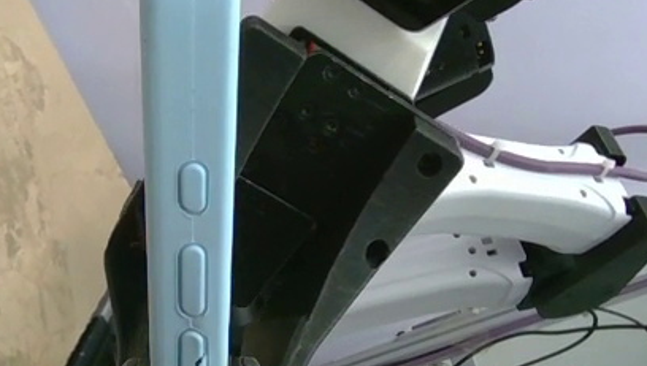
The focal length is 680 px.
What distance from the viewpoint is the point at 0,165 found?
1.661 feet

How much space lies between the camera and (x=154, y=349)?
0.313 feet

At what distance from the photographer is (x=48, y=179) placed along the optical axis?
1.884ft

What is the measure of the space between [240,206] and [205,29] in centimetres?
16.0

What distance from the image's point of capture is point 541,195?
1.440 ft

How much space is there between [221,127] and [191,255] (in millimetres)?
18

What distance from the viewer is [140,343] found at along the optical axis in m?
0.20

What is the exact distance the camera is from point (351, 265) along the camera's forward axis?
0.22 metres

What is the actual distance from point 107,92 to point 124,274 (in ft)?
1.85

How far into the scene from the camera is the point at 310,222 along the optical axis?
244mm

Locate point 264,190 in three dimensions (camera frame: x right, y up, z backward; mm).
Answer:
(-21, -3, -237)

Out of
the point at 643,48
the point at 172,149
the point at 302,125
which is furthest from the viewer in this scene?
the point at 643,48

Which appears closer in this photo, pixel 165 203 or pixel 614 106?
pixel 165 203

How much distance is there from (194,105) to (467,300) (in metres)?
0.47

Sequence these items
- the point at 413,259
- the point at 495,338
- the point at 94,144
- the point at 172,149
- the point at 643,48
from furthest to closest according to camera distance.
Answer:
the point at 495,338 → the point at 643,48 → the point at 94,144 → the point at 413,259 → the point at 172,149

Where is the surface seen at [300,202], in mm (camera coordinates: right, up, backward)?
(-9, -7, -241)

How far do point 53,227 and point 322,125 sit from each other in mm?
395

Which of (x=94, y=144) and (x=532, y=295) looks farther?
(x=94, y=144)

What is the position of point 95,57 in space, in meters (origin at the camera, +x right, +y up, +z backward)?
(-0.250, 0.137, -0.738)

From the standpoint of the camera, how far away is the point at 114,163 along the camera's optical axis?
737mm

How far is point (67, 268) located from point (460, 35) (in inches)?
15.36

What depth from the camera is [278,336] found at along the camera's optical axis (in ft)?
0.71

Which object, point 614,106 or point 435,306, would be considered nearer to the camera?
point 435,306
